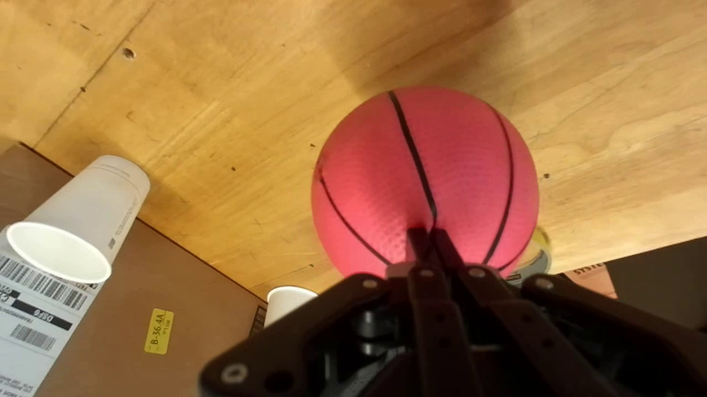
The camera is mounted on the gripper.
Input: the cup at pixel 57,246, width
(Unit: cm) Answer in JSON.
Output: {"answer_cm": 8.1}
Input: Which is further into the scene, the cup at pixel 57,246 or the red ball? Answer in JSON.
Output: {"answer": "cup"}
